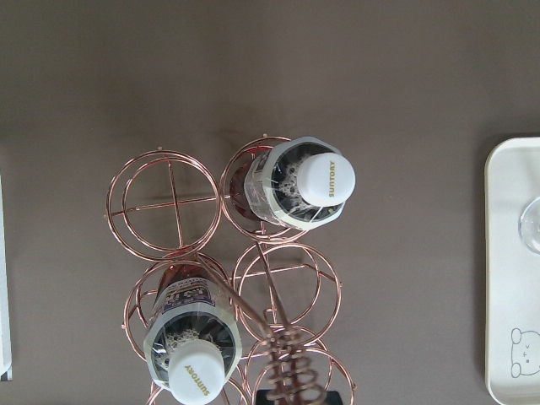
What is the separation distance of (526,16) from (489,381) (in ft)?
1.36

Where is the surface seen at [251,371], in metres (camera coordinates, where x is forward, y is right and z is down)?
(0.445, -0.021, 0.189)

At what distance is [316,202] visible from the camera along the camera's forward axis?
0.23m

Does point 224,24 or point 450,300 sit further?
point 450,300

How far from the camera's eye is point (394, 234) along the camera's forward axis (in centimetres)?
44.1

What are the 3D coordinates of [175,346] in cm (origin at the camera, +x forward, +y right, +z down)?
(22.3, -5.4, 8.1)

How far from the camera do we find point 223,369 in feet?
0.71

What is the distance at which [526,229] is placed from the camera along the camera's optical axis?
1.455 feet

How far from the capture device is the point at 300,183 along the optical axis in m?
0.23

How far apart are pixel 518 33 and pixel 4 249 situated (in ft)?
2.01

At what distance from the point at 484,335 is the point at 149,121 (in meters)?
0.45

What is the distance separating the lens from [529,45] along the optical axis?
1.423 ft

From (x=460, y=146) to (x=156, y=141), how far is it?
0.34m

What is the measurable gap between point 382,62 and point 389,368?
1.131ft

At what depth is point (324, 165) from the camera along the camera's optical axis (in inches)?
8.74

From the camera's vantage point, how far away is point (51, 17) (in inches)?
16.20

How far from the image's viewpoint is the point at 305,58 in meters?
0.42

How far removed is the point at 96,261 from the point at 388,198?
0.33 metres

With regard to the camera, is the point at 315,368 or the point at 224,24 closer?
the point at 224,24

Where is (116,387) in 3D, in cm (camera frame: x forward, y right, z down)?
(43.8, -17.2, 20.5)
